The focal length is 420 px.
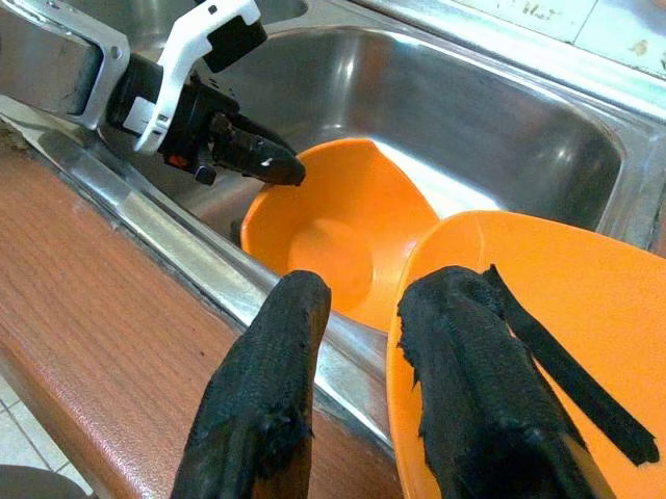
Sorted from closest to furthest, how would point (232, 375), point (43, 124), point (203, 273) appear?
point (232, 375) → point (203, 273) → point (43, 124)

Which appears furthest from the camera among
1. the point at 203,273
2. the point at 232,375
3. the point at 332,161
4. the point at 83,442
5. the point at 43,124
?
the point at 332,161

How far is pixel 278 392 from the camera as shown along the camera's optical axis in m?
0.06

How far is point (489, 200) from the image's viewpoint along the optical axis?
491 millimetres

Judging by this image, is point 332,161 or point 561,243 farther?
point 332,161

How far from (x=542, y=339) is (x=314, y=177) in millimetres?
231

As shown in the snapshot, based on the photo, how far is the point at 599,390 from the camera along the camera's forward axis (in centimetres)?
16.5

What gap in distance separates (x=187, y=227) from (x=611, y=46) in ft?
1.56

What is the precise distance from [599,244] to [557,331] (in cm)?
6.4

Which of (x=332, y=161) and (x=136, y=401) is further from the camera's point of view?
(x=332, y=161)

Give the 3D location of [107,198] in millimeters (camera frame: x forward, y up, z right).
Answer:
(215, 25, -115)

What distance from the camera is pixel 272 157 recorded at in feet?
0.98

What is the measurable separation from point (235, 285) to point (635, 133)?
391mm

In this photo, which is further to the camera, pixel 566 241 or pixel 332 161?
pixel 332 161

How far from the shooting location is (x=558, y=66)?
0.45 m

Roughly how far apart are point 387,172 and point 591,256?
0.20 m

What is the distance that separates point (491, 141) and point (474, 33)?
133 millimetres

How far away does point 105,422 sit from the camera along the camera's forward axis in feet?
0.47

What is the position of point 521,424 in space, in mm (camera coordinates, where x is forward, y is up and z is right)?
(56, -24, 26)

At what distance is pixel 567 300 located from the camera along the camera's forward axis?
19.4 cm

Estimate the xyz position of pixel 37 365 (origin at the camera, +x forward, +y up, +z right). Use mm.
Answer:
(152, -43, -106)

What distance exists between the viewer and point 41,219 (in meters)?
0.20

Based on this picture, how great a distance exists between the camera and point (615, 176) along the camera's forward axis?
0.33 m
